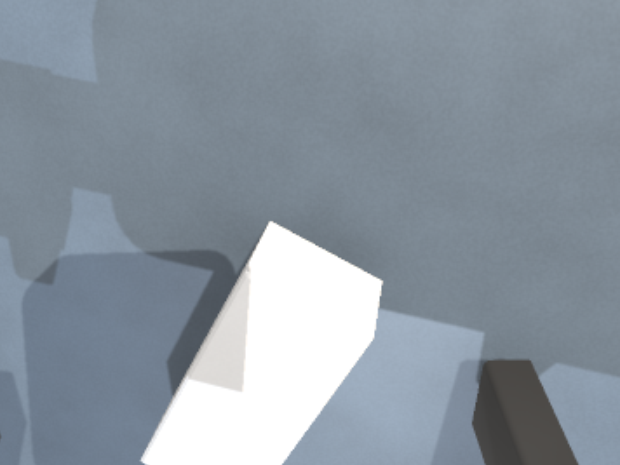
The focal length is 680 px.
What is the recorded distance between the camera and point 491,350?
6.34 inches

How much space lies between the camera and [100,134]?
0.15 metres

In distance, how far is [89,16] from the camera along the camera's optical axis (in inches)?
5.48

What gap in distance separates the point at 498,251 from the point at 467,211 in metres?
0.01

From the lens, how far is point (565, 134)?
0.13 metres

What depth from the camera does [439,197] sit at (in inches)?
5.70

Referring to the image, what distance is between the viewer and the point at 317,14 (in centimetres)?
13.1

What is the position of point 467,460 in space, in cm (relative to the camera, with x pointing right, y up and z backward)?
(4.0, -5.8, -17.8)

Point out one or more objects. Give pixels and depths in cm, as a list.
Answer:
- box (265,368): 14.5 cm

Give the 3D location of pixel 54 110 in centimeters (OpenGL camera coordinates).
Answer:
(-5.8, 2.8, -15.1)

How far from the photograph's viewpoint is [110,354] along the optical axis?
184 millimetres

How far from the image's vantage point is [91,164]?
0.16 metres

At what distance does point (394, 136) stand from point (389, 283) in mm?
36
